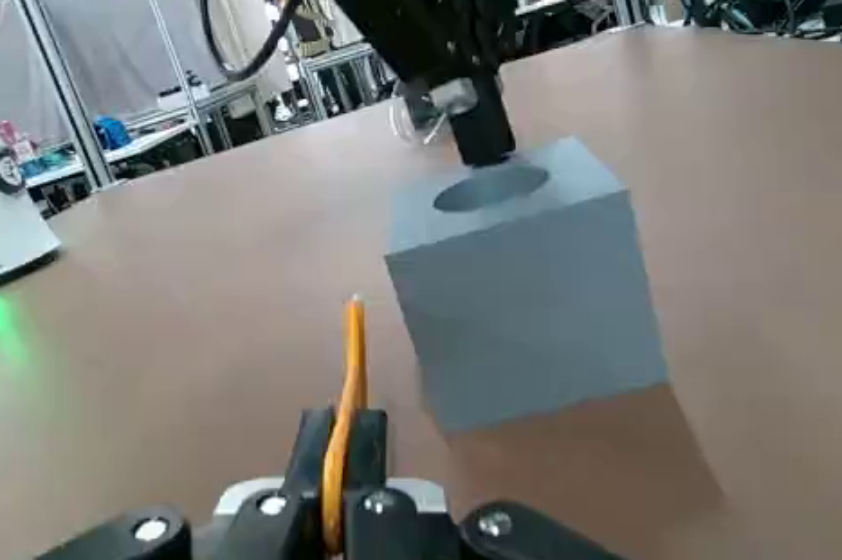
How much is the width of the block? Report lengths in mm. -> 87
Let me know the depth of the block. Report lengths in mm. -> 248
